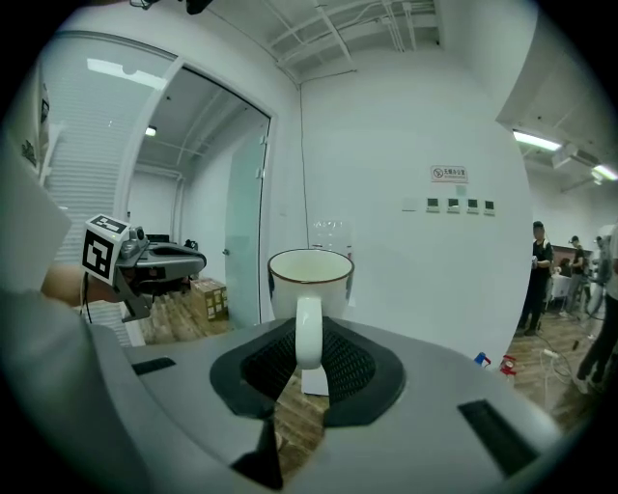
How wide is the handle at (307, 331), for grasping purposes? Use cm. 1.7 cm
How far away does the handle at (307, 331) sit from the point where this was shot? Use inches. 3.4 in
